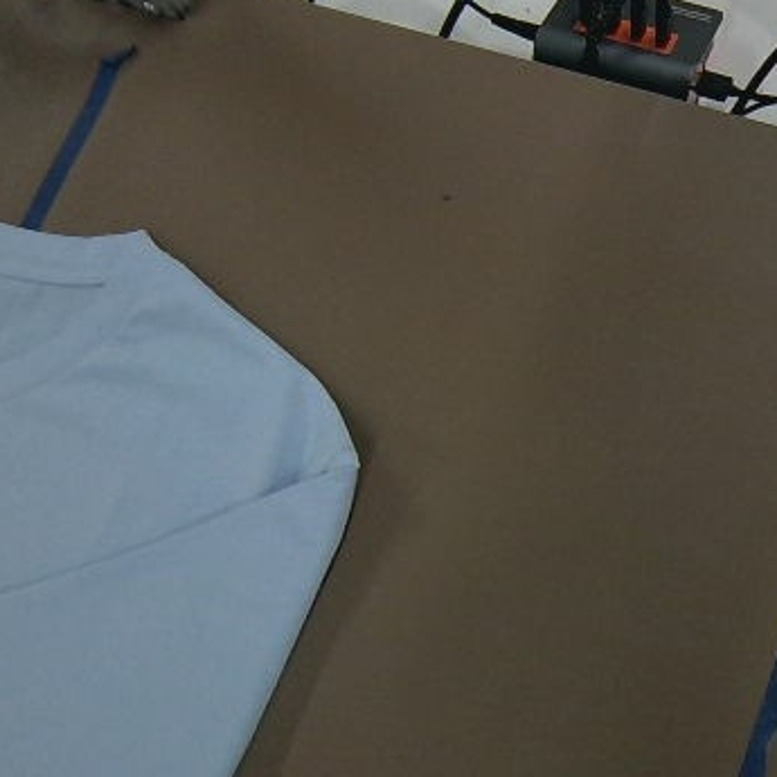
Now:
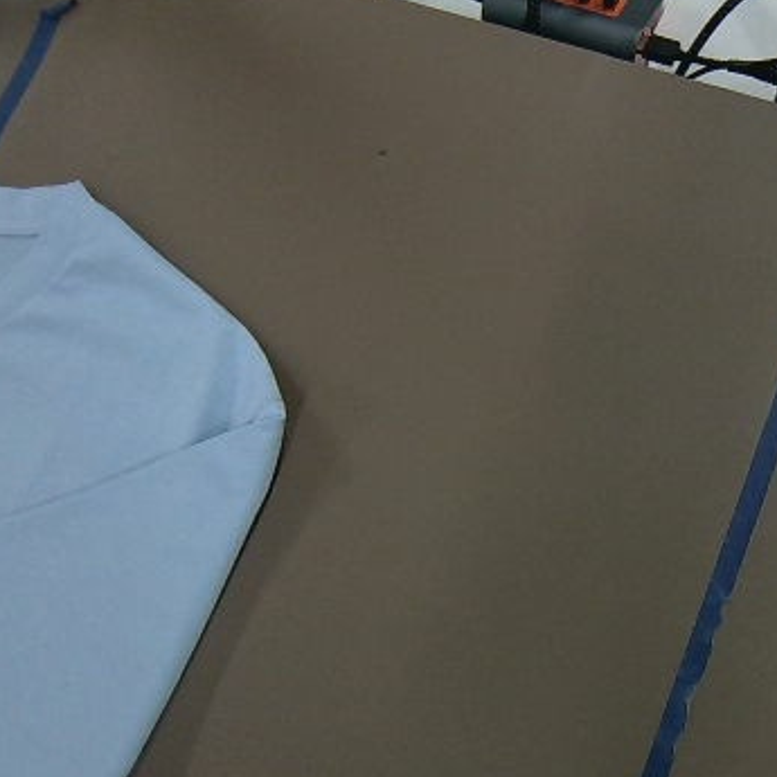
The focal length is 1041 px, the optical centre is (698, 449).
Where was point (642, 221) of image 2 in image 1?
[709, 264]
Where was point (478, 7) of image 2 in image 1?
[530, 46]
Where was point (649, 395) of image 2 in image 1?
[720, 438]
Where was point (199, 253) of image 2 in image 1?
[265, 300]
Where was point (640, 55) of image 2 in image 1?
[693, 91]
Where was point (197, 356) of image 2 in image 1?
[265, 405]
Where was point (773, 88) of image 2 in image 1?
out of view
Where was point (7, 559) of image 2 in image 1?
[80, 611]
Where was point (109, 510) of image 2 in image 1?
[181, 560]
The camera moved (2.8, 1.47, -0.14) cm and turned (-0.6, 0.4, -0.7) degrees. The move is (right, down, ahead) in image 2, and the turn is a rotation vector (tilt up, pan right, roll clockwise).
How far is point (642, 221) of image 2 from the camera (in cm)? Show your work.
In image 1: (709, 264)
Lens distortion: small
Without the rotation = (709, 264) rotated by (0.6, -0.4, 0.7) degrees = (704, 253)
Shift in x = 704 - 642 = 62 px
Pixels from centre = 704 - 698 = 6 px
Depth = (focal length * move right - pixels from centre * move ahead) / shift = (1041 * 2.8 - 6 * (-0.14)) / 62 = (2914.8 - (-0.84)) / 62 = 2915.64 / 62 = 47.0 cm
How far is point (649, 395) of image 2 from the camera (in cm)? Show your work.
In image 1: (720, 438)
Lens distortion: small
Without the rotation = (720, 438) rotated by (0.6, -0.4, 0.7) degrees = (713, 427)
Shift in x = 713 - 649 = 64 px
Pixels from centre = 713 - 698 = 15 px
Depth = (focal length * move right - pixels from centre * move ahead) / shift = (1041 * 2.8 - 15 * (-0.14)) / 64 = (2914.8 - (-2.1)) / 64 = 2916.9 / 64 = 45.6 cm
